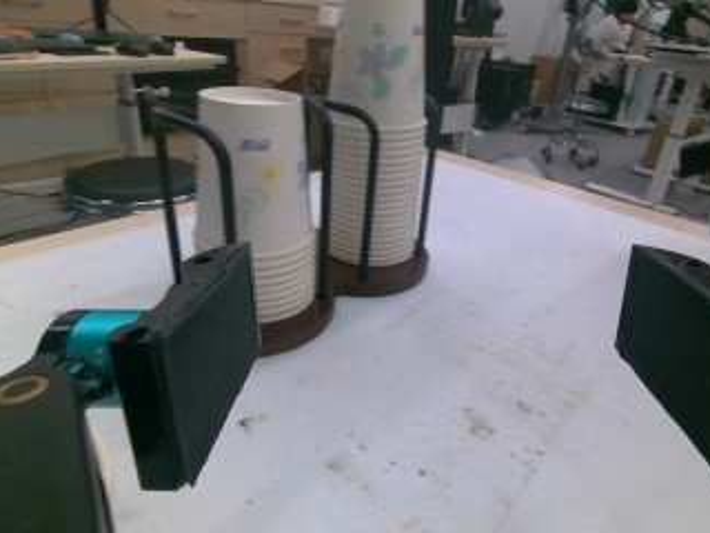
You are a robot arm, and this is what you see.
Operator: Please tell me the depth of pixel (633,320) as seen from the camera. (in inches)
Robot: Maybe 3.7 in.
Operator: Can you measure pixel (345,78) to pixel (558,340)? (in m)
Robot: I get 0.220 m.
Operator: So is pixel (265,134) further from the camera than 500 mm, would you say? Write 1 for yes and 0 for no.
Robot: 0
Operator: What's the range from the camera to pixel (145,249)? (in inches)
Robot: 15.5 in.
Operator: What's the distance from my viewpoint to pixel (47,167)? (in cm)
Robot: I'd estimate 223.1 cm.
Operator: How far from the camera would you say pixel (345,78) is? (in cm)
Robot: I'd estimate 30.8 cm.
